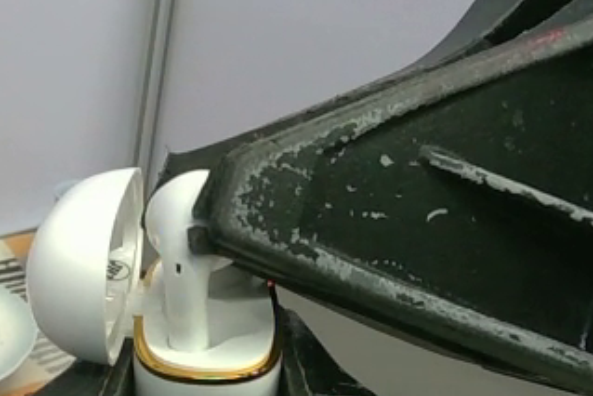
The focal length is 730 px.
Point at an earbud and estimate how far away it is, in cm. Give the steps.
Position in the image: (170, 207)
Opposite edges: (173, 179), (208, 349)
Span in the image = sqrt((208 - 173)**2 + (349 - 179)**2) = 174 px
Real span ~ 2.5 cm
Depth = focal length * real span / span in the image = 730 * 2.5 / 174 = 10.5 cm
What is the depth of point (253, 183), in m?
0.096
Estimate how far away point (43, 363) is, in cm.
60.6
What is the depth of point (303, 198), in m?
0.099
